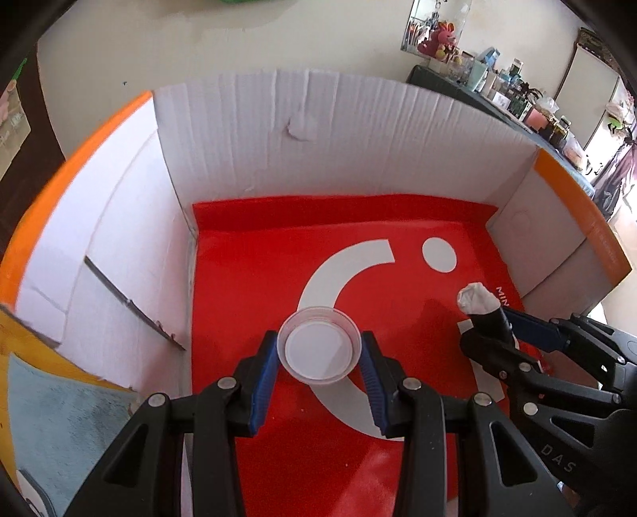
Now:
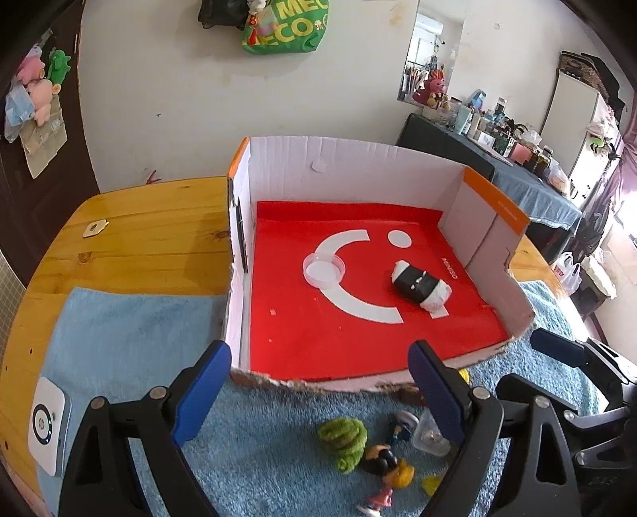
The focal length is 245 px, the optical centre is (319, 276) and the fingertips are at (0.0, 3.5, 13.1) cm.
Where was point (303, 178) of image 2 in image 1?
[273, 154]
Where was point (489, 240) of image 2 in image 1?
[565, 272]
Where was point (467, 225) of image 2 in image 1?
[533, 238]
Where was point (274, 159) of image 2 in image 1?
[208, 124]
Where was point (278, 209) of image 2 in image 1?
[232, 213]
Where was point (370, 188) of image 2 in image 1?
[398, 168]
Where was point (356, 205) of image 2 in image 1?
[369, 197]
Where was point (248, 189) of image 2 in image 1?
[164, 185]
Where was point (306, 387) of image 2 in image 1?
out of view
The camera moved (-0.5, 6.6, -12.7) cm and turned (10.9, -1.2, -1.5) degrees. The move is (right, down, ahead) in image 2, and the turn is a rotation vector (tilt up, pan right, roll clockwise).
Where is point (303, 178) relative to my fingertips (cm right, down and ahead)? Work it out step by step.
In image 1: (273, 154)
Lens distortion: significant, but it mostly cancels in the depth
Corrected for the turn = (273, 154) rotated by (-10.9, 1.2, 1.5) degrees = (284, 207)
Shift in y = 207 − 178 = 29 px
Pixels from centre = 207 − 276 = -69 px
Depth = (focal length × move down − pixels from centre × move ahead) ÷ shift = (245 × 6.6 − (-69) × (-12.7)) ÷ 29 = (1617 − 876.3) ÷ 29 = 740.7 ÷ 29 = 25.5 cm
Right of the camera ≈ -1.7 cm
Down from the camera ≈ -10.8 cm
Offset = (right, down, depth) − fingertips = (-1.7, -10.8, 25.5) − (0.0, 3.5, 13.1) = (-1.7, -14.3, 12.4) cm
Would the fingertips close on that exact spot? no
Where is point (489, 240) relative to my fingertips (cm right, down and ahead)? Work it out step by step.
In image 1: (565, 272)
Lens distortion: too large to triangulate
Depth by eye ≈ 24.1 cm
Right of the camera ≈ 20.5 cm
Down from the camera ≈ -4.4 cm
Offset = (right, down, depth) − fingertips = (20.5, -4.4, 24.1) − (0.0, 3.5, 13.1) = (20.5, -7.9, 11.0) cm
Would the fingertips close on that exact spot? no
